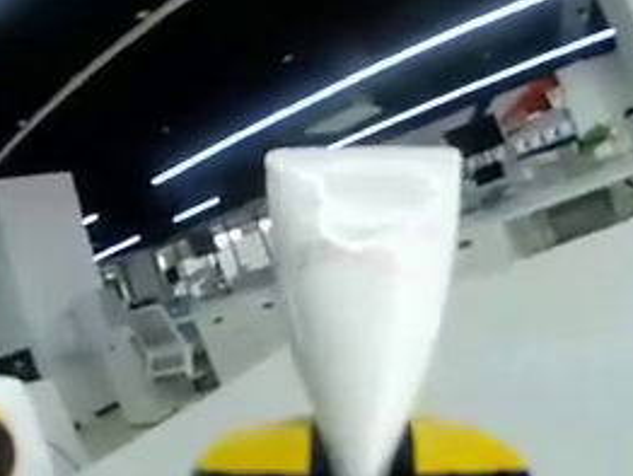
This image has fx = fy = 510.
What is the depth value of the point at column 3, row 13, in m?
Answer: It's roughly 2.415 metres from the lens.
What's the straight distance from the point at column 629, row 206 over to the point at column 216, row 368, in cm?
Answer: Approximately 265.3 centimetres.
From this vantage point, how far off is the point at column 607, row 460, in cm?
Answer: 23.5 centimetres.
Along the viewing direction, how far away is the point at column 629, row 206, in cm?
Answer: Its depth is about 251.2 centimetres.
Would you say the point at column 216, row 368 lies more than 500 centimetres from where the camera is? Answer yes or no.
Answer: No.
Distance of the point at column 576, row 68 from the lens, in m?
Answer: It's roughly 4.482 metres from the lens.
